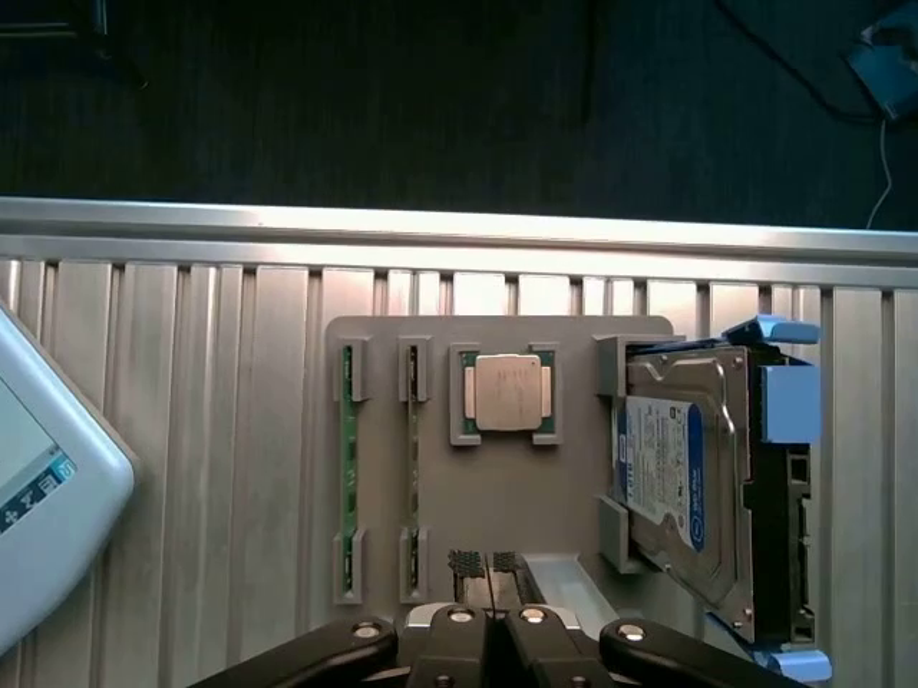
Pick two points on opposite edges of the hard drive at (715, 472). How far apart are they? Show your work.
Real size ≈ 10.2 cm
Edges: (713, 613), (717, 342)
Apparent size = √((717 - 713)² + (613 - 342)²) = 271 px
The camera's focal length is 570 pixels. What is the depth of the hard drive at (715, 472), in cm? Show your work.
Distance from the camera = focal length · real size / apparent size = 570 · 10.2 / 271 = 21.5 cm
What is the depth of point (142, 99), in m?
1.175
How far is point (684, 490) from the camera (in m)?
0.234
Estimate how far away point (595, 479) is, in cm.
33.5
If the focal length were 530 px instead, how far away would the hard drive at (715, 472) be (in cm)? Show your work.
Distance from the camera = focal length · real size / apparent size = 530 · 10.2 / 271 = 19.9 cm
